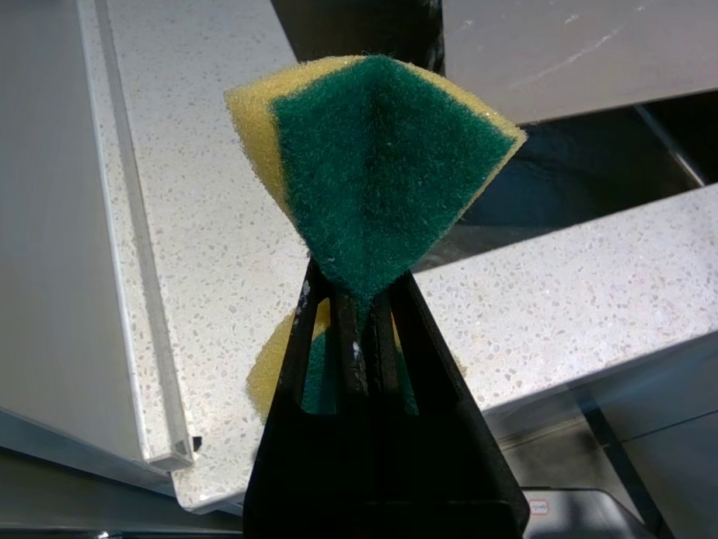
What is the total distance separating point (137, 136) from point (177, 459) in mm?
277

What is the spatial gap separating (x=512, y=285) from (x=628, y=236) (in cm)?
9.7

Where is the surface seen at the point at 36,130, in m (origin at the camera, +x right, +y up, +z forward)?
(-0.176, 0.076, 0.260)

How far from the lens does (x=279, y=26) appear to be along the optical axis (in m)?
0.494

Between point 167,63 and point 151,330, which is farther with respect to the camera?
point 167,63

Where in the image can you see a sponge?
[376,159]

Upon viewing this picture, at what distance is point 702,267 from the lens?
14.50 inches

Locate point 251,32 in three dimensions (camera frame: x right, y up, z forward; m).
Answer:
(-0.105, 0.229, 0.485)

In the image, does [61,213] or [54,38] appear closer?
[61,213]

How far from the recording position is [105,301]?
0.271 meters

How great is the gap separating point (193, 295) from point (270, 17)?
12.33 inches

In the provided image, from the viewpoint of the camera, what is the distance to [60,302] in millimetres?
222

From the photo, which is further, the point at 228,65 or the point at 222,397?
the point at 228,65

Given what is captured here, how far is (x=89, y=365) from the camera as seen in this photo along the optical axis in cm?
23.0

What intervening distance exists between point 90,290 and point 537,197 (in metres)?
0.330

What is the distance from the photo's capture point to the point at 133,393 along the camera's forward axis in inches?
10.40

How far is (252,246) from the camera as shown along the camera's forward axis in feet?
1.183

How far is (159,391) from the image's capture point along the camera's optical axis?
268 mm
